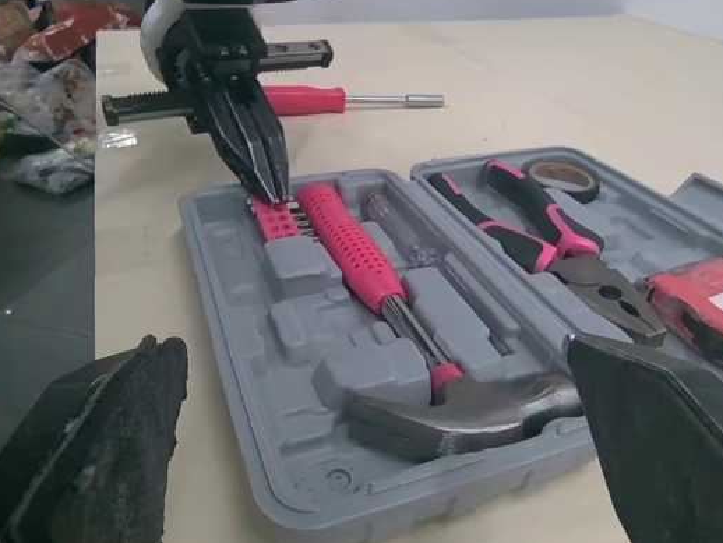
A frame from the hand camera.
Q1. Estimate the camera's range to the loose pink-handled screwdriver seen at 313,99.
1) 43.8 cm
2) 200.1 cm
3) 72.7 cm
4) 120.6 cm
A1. 1

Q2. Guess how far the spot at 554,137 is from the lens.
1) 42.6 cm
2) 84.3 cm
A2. 1

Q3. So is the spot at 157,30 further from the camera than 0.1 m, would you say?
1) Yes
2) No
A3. 1

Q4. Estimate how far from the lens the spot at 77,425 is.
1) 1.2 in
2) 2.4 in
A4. 2

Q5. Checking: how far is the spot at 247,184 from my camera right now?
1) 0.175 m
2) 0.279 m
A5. 2

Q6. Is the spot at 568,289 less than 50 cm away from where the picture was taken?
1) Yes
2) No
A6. 1

